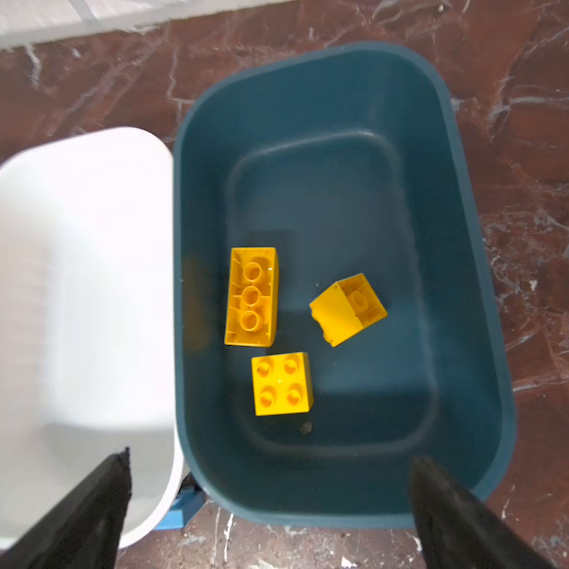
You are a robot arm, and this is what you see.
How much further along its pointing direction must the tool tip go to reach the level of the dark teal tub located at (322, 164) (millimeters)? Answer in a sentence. Counting only the direction the gripper points, the dark teal tub located at (322, 164) is ahead of the jaw tips by 200 mm.
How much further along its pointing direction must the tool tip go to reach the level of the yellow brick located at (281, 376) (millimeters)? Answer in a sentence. Counting only the direction the gripper points, the yellow brick located at (281, 376) is ahead of the jaw tips by 85 mm.
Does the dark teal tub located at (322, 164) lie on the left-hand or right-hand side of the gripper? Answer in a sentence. Relative to the end effector, the dark teal tub located at (322, 164) falls on the right.
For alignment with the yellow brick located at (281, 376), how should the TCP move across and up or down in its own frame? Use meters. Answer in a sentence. The sideways and vertical offset from the gripper's axis to the yellow brick located at (281, 376) is 0.012 m to the right and 0.042 m down.
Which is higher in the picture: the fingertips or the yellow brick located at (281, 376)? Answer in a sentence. In the picture, the yellow brick located at (281, 376) appears higher than the fingertips.
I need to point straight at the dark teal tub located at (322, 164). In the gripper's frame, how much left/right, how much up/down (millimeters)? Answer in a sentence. In the gripper frame, pointing the fingers straight at the dark teal tub located at (322, 164) calls for a shift of 48 mm to the right and 55 mm up.
